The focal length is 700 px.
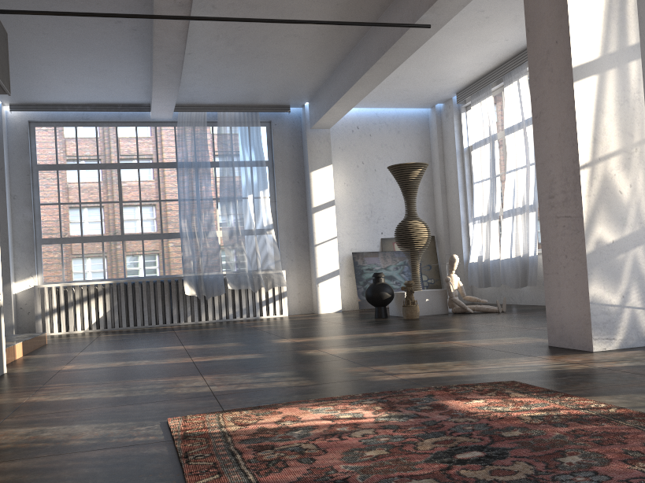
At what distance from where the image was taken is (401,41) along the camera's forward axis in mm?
8521

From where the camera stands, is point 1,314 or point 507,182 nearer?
point 1,314

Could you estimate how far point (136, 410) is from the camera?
373 centimetres

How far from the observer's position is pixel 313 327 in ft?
30.6

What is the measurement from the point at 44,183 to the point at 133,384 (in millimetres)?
8649

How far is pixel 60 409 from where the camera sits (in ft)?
12.9

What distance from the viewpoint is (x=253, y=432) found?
2.85 metres

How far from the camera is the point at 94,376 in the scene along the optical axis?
5434 millimetres

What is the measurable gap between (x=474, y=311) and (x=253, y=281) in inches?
158

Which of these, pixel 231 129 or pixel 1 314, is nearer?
pixel 1 314

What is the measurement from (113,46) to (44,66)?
54.0 inches

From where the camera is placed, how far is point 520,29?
9798mm

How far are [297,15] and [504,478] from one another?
305 inches

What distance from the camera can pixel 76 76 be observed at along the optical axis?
35.6ft

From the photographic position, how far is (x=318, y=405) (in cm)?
333

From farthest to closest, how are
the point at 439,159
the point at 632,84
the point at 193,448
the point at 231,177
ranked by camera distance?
the point at 439,159 > the point at 231,177 > the point at 632,84 > the point at 193,448

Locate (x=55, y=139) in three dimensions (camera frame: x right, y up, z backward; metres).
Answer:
(-4.69, 1.79, -12.53)

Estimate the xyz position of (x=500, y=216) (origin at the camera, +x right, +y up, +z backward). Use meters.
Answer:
(3.15, 0.44, -12.23)

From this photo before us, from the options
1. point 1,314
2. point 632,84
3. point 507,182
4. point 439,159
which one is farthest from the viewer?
point 439,159

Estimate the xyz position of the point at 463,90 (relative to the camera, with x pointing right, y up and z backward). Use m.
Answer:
(2.60, 2.79, -12.84)

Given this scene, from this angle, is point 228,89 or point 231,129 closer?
point 228,89

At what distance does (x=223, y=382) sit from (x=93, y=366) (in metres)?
2.10

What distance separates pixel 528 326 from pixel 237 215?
690 centimetres
